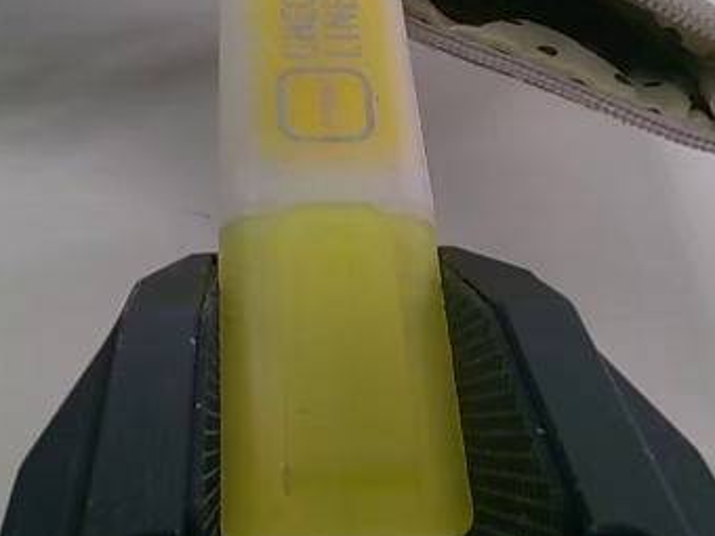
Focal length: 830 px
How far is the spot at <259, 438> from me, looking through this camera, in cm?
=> 8.1 centimetres
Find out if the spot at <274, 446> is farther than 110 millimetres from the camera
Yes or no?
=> no
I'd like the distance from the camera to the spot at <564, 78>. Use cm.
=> 15.9 centimetres
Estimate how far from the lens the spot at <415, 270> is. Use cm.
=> 9.1 centimetres
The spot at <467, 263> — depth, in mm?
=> 91 millimetres
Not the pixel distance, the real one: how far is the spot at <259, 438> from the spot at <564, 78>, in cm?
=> 10.5 centimetres
